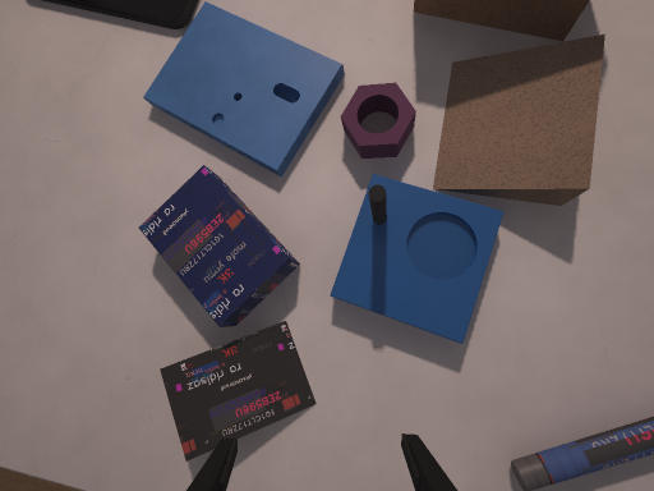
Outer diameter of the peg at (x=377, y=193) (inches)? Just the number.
0.3
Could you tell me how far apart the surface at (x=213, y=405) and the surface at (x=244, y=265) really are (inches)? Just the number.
3.2
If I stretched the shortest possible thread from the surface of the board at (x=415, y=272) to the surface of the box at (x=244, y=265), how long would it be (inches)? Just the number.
1.0
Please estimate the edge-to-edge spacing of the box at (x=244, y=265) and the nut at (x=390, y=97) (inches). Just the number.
2.9
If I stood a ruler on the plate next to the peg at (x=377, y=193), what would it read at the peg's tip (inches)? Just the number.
1.9
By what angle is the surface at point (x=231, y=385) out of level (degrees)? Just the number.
18
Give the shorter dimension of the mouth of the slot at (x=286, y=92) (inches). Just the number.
0.4
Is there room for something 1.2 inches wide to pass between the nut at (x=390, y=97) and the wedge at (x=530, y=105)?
nope
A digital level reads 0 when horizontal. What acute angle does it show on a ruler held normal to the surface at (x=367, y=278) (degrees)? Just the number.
90
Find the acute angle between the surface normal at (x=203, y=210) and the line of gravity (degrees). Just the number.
0
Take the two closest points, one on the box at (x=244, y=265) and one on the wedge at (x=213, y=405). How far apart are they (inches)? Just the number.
0.3
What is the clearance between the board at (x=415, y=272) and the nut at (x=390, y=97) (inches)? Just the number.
0.6
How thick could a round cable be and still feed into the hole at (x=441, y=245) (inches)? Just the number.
1.5
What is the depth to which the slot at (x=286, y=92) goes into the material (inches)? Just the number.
0.4
